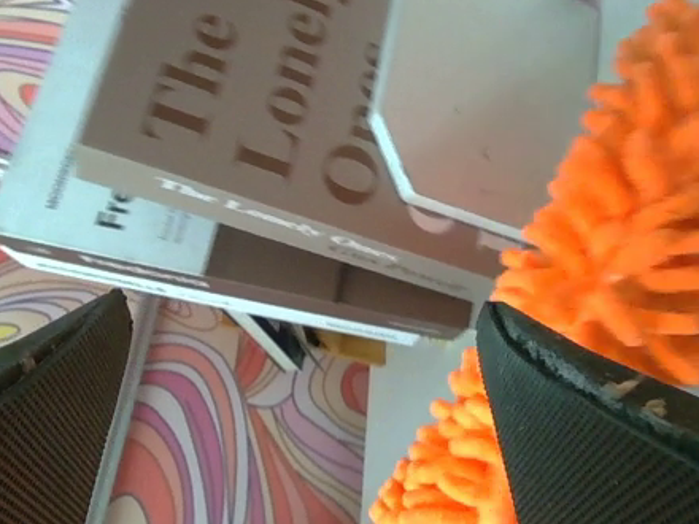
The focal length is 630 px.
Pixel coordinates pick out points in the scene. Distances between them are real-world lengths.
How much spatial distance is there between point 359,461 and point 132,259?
0.774m

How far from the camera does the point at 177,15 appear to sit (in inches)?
9.75

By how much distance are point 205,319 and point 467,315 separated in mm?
728

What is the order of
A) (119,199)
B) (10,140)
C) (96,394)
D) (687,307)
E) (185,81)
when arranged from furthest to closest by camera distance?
(10,140) → (119,199) → (185,81) → (687,307) → (96,394)

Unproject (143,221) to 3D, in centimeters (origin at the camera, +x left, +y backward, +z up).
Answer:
(11.3, -33.7, 2.2)

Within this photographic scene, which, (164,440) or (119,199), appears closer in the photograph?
(119,199)

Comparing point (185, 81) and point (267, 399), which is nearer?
point (185, 81)

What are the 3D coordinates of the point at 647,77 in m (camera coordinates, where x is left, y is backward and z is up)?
(-0.086, -0.185, 0.054)

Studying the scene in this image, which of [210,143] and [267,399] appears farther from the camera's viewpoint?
[267,399]

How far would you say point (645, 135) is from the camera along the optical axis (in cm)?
18.0

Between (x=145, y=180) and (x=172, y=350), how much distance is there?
2.450 feet

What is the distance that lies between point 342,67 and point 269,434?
0.788 metres

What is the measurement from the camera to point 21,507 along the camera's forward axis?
0.093m

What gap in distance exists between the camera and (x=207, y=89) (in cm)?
24.8

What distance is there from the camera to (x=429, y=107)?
27.8cm

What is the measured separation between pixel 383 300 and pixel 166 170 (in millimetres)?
140

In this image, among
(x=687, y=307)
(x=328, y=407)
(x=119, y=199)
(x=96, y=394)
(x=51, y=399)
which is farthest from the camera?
(x=328, y=407)

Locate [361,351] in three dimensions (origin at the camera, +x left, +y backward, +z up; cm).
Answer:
(-1.7, -97.2, -13.7)

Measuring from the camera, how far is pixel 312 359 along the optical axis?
1058mm

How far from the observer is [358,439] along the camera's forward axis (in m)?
1.038

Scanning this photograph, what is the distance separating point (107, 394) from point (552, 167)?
0.234m

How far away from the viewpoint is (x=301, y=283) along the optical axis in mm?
332

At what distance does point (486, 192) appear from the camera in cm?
28.1
